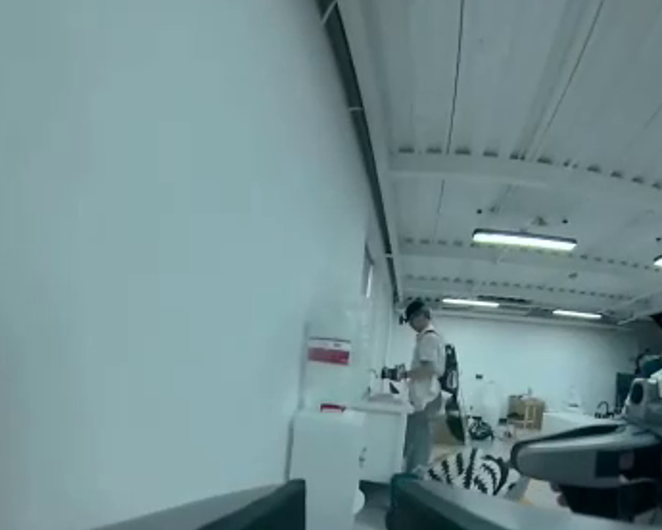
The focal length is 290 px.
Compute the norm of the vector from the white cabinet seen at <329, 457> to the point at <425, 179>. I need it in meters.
2.732 meters
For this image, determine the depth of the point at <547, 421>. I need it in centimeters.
350.1 centimeters
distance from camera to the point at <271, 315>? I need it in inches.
37.9 inches
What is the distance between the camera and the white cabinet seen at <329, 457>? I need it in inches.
38.8 inches
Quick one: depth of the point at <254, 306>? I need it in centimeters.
86.4 centimeters
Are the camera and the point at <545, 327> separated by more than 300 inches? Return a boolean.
false
